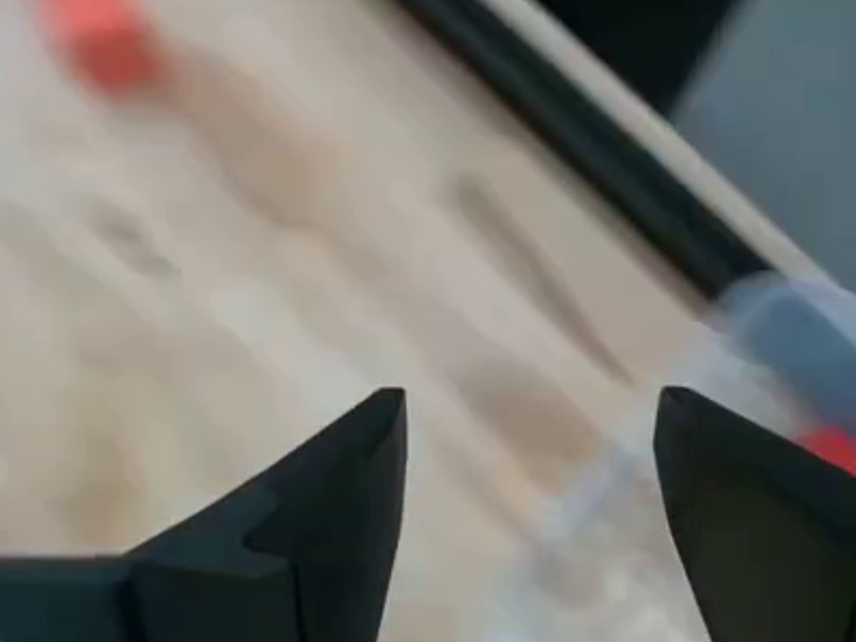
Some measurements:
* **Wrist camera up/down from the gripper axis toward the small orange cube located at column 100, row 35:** up
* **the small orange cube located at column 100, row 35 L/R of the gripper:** left
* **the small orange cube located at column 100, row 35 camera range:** 25.4 centimetres
